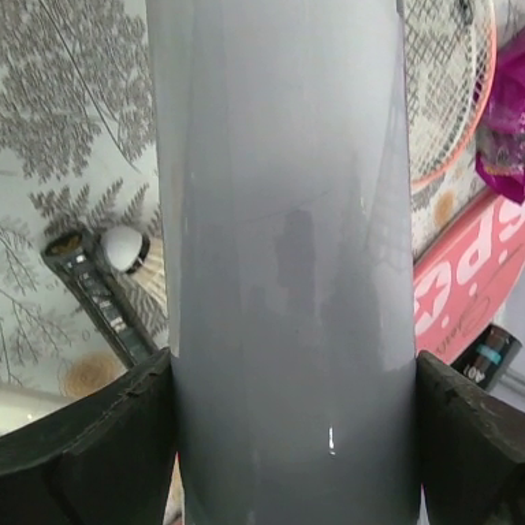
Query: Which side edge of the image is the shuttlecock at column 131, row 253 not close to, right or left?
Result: Right.
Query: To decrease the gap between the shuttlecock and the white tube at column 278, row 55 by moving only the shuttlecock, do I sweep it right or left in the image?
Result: Right.
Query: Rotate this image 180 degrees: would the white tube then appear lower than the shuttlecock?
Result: Yes.
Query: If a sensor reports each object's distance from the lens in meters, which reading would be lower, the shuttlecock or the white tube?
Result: The white tube.
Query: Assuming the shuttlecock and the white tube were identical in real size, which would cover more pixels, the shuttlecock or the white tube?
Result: The white tube.
